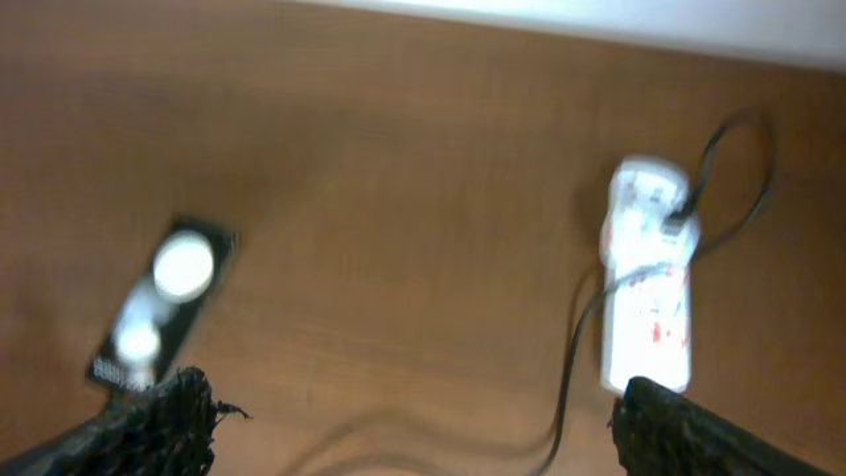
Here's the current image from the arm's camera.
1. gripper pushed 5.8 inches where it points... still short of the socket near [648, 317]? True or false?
True.
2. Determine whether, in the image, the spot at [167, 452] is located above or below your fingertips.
Below.
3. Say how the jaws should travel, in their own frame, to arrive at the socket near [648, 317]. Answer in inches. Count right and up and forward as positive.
(7.5, -5.5, 8.9)
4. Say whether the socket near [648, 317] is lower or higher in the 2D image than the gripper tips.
Higher.
